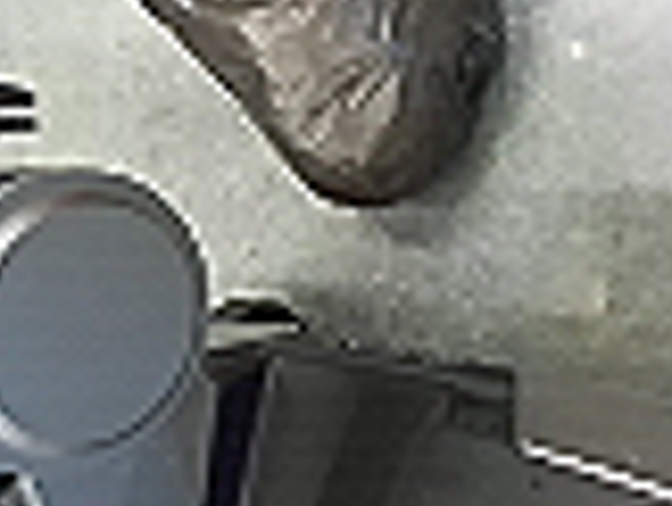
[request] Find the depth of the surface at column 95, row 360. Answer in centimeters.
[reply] 35.0 cm
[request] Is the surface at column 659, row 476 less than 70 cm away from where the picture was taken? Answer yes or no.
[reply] Yes
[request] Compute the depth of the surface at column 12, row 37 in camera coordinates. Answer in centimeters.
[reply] 139.8 cm
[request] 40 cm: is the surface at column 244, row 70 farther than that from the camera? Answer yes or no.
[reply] Yes
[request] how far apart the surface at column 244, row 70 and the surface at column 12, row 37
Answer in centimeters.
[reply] 90.1 cm
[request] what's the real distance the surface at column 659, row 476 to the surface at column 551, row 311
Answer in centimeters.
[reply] 32.2 cm
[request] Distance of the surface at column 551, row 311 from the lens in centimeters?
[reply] 67.6 cm
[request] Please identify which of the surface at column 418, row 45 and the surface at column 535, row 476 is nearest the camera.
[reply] The surface at column 535, row 476
